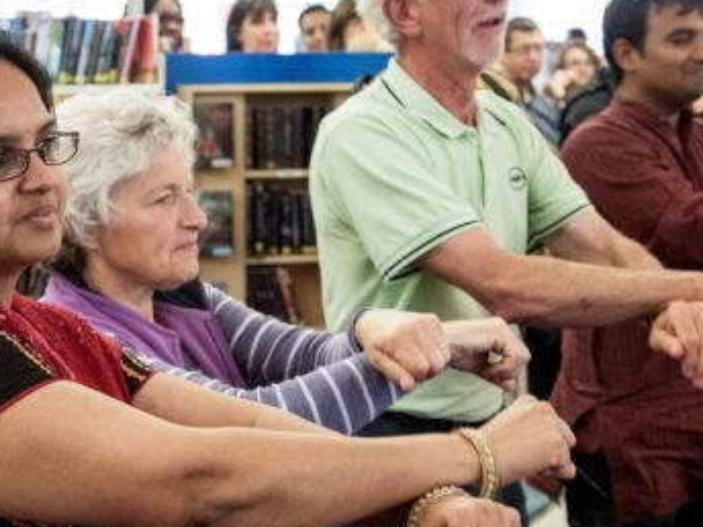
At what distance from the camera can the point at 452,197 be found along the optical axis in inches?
91.0

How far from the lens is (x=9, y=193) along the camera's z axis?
1396 mm

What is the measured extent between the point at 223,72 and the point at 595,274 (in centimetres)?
428

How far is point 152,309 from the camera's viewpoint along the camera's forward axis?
7.22ft

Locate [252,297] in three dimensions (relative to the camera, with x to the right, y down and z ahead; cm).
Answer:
(-41, 14, 640)

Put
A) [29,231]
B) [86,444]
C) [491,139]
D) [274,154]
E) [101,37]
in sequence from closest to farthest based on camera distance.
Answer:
[86,444] < [29,231] < [491,139] < [101,37] < [274,154]

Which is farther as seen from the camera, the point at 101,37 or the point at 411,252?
the point at 101,37

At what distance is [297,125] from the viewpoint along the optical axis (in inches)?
254

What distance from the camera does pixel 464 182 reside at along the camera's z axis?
2434mm

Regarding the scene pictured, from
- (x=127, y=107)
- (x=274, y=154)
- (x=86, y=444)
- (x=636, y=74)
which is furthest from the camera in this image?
(x=274, y=154)

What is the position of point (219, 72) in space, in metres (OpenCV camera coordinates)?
(-0.54, -0.78, 6.36)

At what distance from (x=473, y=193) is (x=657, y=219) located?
608 millimetres

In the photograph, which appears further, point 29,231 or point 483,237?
point 483,237

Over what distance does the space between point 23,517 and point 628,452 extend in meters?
1.83

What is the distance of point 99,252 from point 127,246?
0.15 feet

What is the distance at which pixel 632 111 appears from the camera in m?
3.06

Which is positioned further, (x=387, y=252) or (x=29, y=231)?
(x=387, y=252)

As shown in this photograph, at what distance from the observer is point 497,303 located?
2.25 m

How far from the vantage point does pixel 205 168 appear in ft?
20.9

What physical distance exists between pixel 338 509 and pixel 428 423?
113 centimetres

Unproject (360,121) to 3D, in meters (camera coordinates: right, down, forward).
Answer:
(0.01, -0.22, 2.40)

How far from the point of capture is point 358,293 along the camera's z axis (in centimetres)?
245

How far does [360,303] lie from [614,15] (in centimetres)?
109
